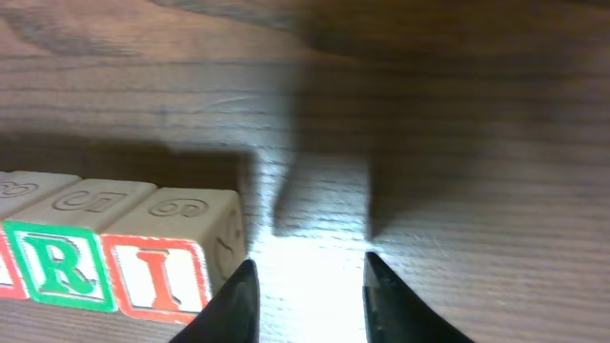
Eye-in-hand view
Operator: What's the grasp width for the cube seen at (174, 247), in cm?
Robot: 4.0cm.
Operator: Let me know the depth of the cube seen at (174, 247). Use cm.
Robot: 8.0cm.
